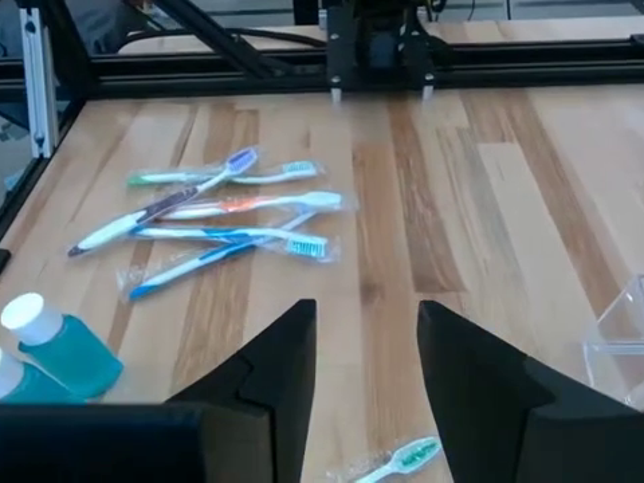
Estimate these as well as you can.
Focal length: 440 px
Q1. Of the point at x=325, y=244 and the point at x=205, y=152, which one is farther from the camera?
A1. the point at x=205, y=152

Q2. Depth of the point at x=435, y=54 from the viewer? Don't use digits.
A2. twenty-one inches

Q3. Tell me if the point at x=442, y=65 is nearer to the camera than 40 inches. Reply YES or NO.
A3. YES

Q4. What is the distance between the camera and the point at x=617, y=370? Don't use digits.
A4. twelve inches

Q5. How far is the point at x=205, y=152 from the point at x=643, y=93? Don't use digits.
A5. twenty inches

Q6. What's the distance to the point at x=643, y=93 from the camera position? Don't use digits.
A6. twenty inches

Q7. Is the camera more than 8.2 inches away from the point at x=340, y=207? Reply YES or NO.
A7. YES

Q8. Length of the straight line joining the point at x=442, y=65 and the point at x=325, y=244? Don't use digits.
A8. twelve inches

